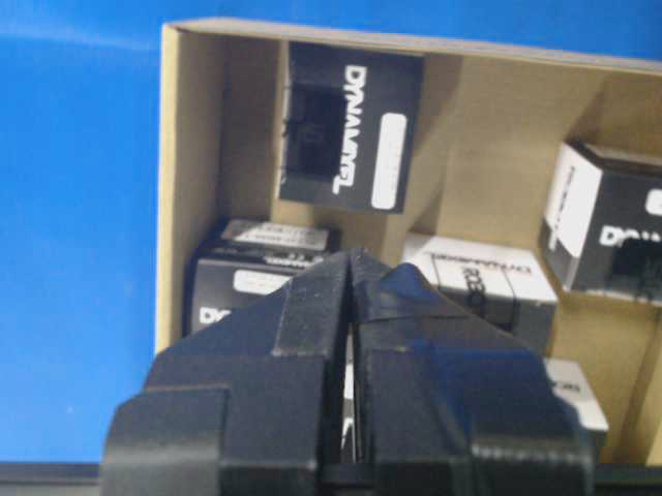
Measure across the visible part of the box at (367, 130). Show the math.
Actual size: about 4.6 cm
Opposite edges: (285, 121), (413, 135)
Size in the image = sqrt((413 - 285)^2 + (135 - 121)^2) = 129 px
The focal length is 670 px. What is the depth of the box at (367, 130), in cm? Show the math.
Distance = focal length * actual size / size in the image = 670 * 4.6 / 129 = 23.9 cm
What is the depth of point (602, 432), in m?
0.27
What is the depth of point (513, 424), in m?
0.08
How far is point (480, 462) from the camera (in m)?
0.08
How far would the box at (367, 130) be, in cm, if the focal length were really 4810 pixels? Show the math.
Distance = focal length * actual size / size in the image = 4810 * 4.6 / 129 = 171.5 cm
